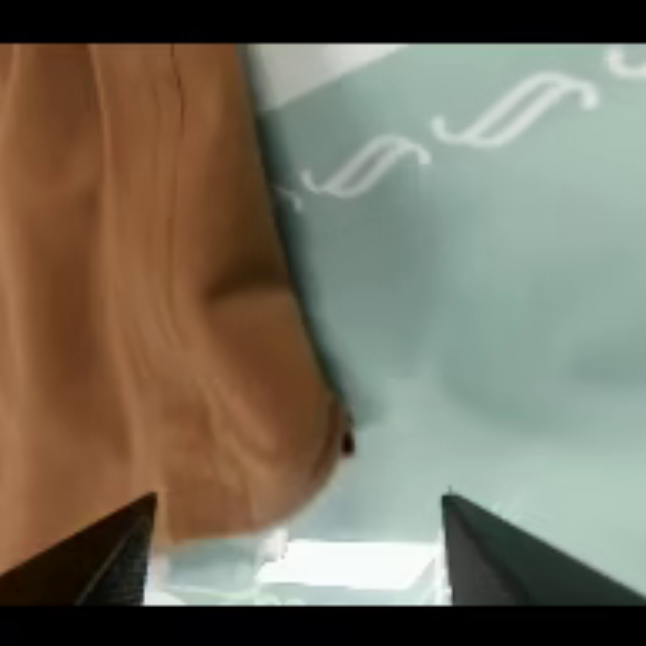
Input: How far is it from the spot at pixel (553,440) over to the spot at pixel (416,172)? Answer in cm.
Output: roughly 6.8 centimeters
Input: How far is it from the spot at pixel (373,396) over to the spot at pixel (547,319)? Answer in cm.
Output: roughly 5.3 centimeters
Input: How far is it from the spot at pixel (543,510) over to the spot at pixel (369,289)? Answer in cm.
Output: roughly 6.7 centimeters
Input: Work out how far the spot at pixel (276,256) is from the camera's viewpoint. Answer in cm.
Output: roughly 19.7 centimeters
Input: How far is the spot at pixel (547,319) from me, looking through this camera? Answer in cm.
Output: roughly 16.5 centimeters
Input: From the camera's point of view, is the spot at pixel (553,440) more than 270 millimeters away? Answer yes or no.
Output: no
